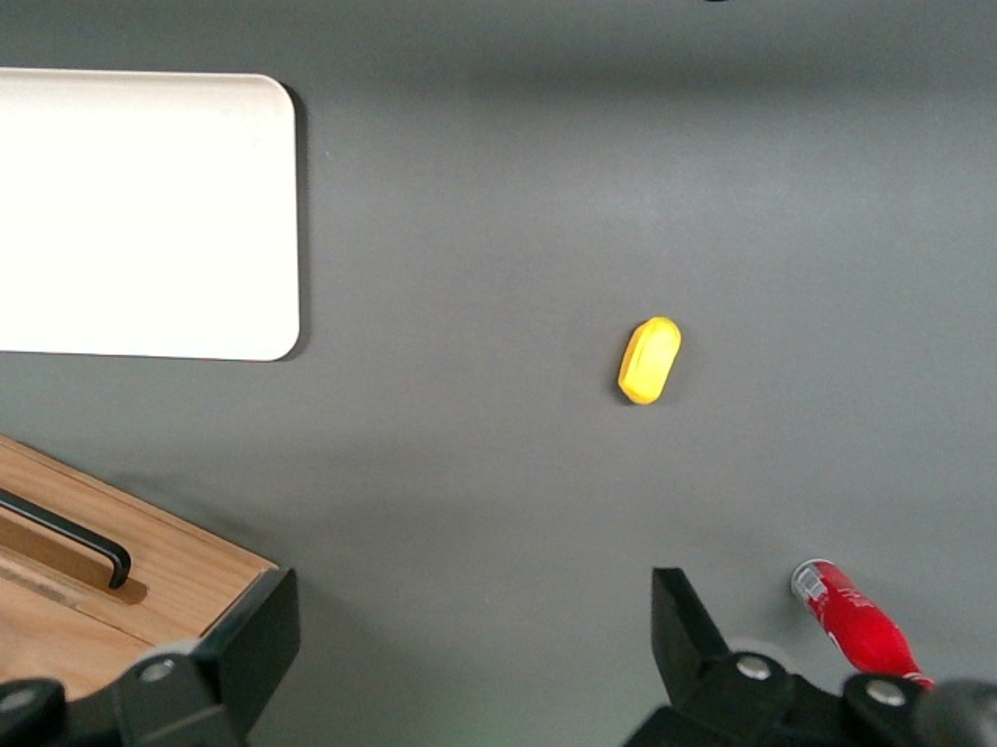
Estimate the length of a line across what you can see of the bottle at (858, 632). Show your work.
Actual size ≈ 4.9 cm
Endpoints: (841, 650), (881, 610)
Size in the image = √((881 − 841)² + (650 − 610)²) = 57 px
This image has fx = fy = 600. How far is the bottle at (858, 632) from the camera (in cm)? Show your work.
Distance from the camera = focal length × actual size / size in the image = 600 × 4.9 / 57 = 51.6 cm
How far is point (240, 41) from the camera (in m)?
0.546
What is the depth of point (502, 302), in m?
0.582
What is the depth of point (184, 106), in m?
0.555
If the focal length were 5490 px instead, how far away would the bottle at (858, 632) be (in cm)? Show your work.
Distance from the camera = focal length × actual size / size in the image = 5490 × 4.9 / 57 = 471.9 cm
